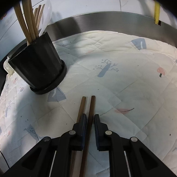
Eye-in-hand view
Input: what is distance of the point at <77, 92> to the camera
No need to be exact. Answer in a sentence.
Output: I'd estimate 16 cm.
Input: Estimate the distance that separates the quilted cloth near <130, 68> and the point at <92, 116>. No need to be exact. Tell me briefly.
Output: Around 13 cm, point to point.
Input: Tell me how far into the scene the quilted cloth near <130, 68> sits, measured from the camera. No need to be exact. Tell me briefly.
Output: Depth: 16 cm.
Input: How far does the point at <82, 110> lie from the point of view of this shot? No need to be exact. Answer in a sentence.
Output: It's roughly 13 cm from the lens.
